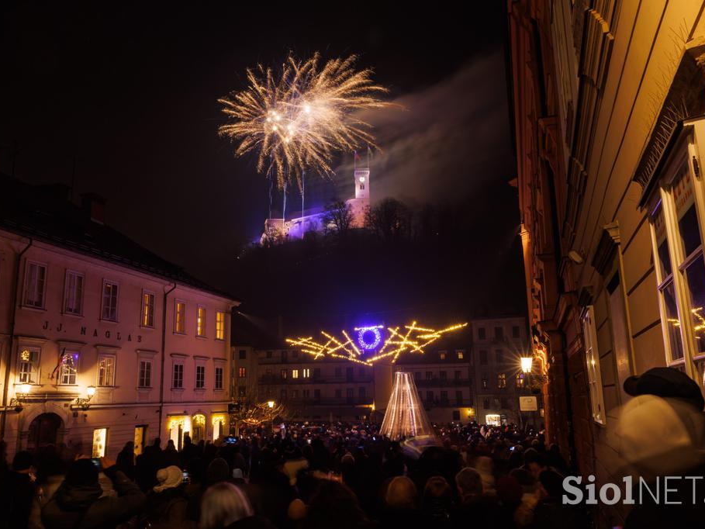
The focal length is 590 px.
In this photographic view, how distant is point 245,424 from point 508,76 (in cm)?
3243

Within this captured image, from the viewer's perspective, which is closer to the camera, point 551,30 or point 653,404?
point 653,404

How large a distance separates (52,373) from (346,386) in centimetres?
5653

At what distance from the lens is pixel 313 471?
27.5 ft

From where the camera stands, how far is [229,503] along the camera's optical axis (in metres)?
3.52

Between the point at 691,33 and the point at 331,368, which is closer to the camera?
the point at 691,33

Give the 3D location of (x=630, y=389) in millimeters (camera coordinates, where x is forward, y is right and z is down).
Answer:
(2360, 1106, 498)

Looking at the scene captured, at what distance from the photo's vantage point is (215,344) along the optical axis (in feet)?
117

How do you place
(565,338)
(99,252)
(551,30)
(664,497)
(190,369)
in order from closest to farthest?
(664,497) → (551,30) → (565,338) → (99,252) → (190,369)

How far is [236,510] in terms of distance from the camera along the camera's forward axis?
351 cm

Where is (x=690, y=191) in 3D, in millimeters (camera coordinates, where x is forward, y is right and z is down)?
(2827, 1605, -348)

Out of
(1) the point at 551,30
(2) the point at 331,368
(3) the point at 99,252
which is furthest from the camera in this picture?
(2) the point at 331,368

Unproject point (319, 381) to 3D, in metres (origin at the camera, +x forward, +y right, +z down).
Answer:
(77.79, -4.34, 15.49)

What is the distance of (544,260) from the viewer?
1483 centimetres

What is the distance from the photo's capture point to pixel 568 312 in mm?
11988

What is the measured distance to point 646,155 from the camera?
338 centimetres

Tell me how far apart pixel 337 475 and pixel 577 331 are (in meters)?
4.92

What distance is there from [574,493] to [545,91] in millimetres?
9000

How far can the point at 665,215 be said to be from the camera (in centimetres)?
332

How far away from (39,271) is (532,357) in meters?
22.6

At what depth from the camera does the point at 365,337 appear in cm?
2486

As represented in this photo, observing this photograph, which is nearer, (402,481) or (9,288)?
(402,481)

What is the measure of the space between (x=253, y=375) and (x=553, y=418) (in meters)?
61.7
